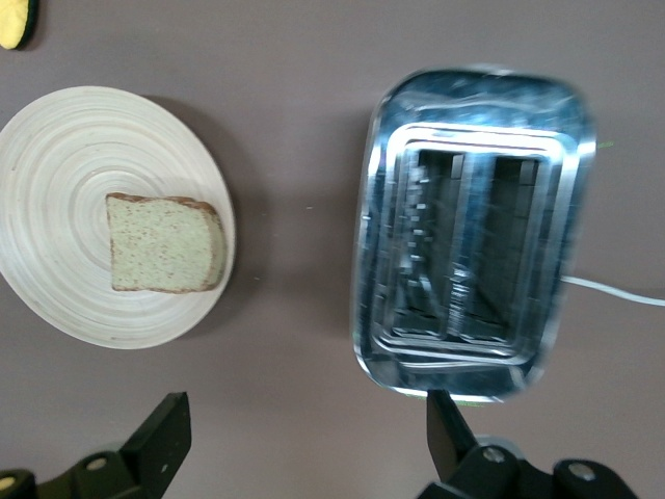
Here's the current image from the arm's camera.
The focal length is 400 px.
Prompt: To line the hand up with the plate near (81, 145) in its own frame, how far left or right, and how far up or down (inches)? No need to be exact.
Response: 11 in to the left, 6 in up

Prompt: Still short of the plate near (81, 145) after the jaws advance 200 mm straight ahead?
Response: yep

